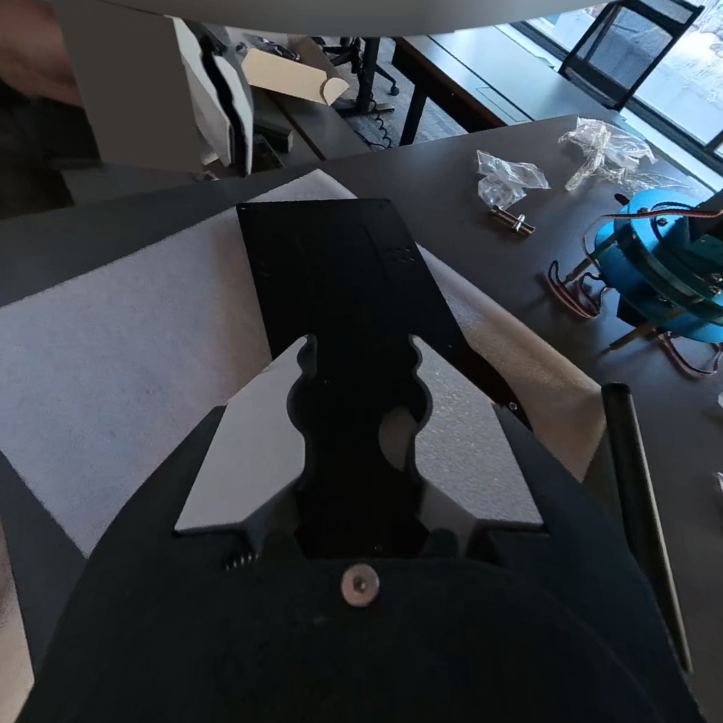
From where the picture was taken, the spot at column 558, row 393 is about 8.8 inches away.
The spot at column 23, row 612 sits 5.1 inches from the camera.
Measured from the camera, the spot at column 63, row 625 is 1.9 inches away.
The z-distance from the camera to the spot at column 29, row 460 is 6.0 inches.
The distance between the camera and the spot at column 515, row 483 comes out to 2.7 inches.
The segment joining the spot at column 690, row 612 and the spot at column 63, row 625 has a length of 11.1 inches.
